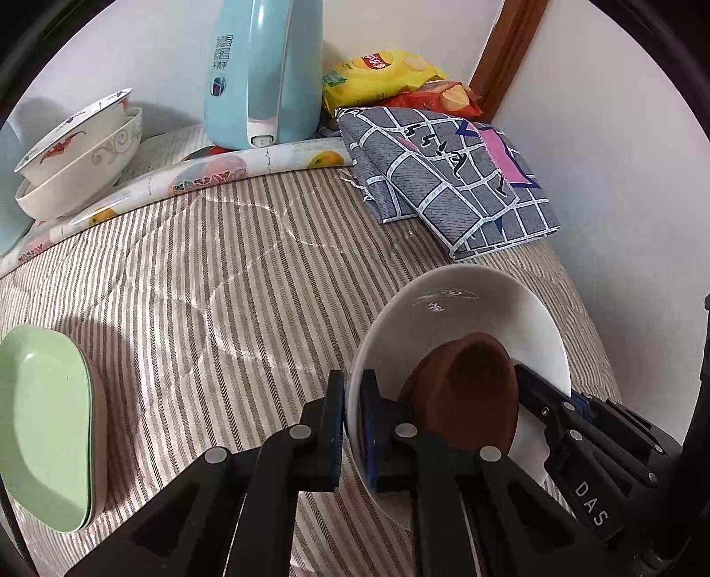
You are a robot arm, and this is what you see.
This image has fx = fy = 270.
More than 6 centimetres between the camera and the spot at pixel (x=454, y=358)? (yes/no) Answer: Yes
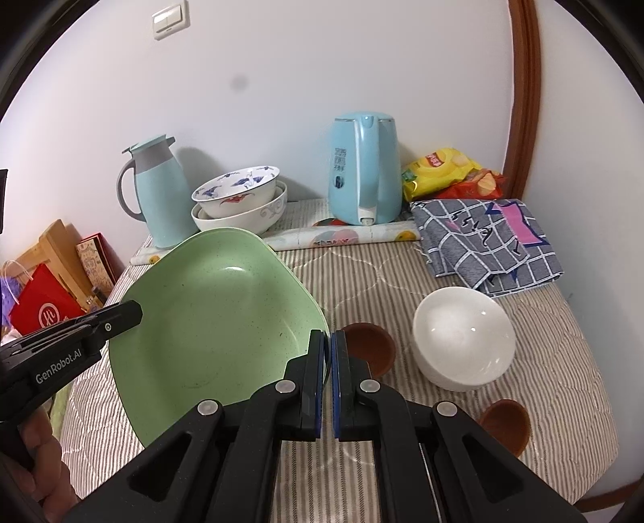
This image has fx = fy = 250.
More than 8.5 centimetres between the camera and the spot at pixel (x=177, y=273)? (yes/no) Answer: Yes
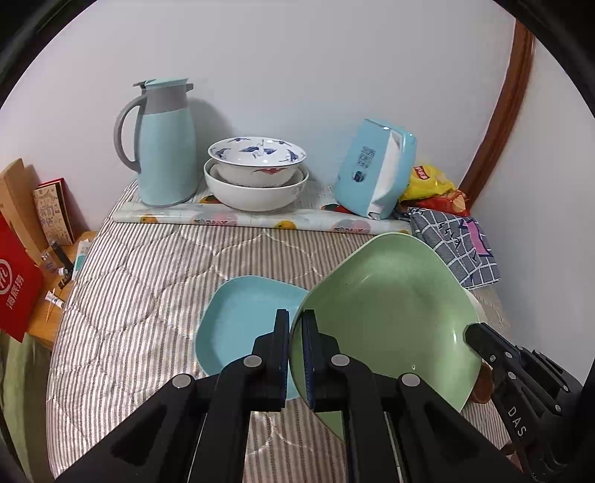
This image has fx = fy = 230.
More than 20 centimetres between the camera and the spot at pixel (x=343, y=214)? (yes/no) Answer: Yes
